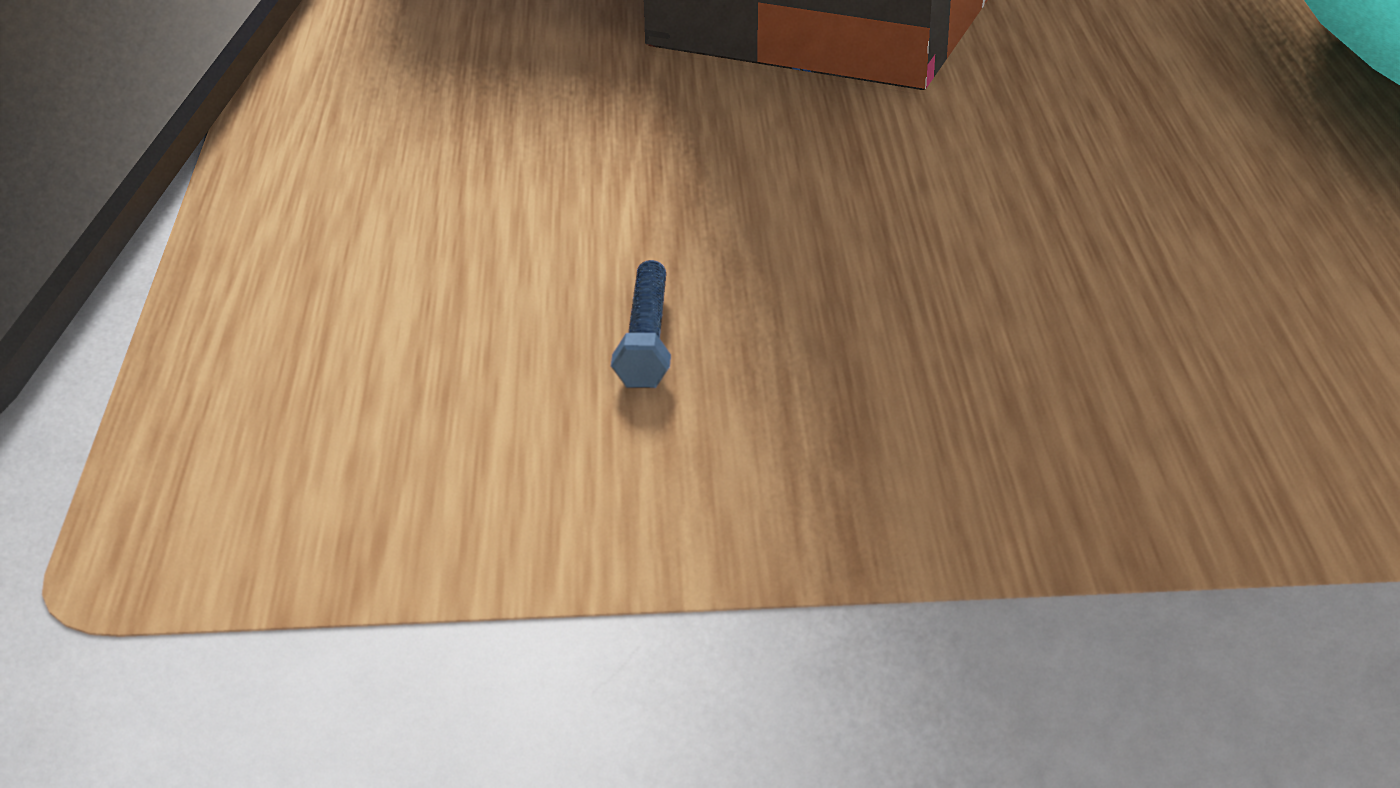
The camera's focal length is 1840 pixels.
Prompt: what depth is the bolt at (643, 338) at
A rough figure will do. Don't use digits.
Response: two hundred seventy-seven millimetres

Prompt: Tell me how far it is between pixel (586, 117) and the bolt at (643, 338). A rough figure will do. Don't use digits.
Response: ninety-one millimetres

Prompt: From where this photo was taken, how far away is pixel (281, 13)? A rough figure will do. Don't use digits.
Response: three hundred eighty-six millimetres

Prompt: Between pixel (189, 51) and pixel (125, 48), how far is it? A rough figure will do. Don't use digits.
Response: thirteen millimetres

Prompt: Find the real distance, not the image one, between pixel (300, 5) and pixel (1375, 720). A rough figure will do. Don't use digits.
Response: two hundred seventy-five millimetres

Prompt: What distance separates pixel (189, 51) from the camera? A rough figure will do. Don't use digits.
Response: three hundred fifty-nine millimetres

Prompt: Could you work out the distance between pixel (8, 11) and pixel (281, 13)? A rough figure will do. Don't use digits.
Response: fifty-four millimetres

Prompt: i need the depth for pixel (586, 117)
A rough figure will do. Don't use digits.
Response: three hundred fifty-five millimetres

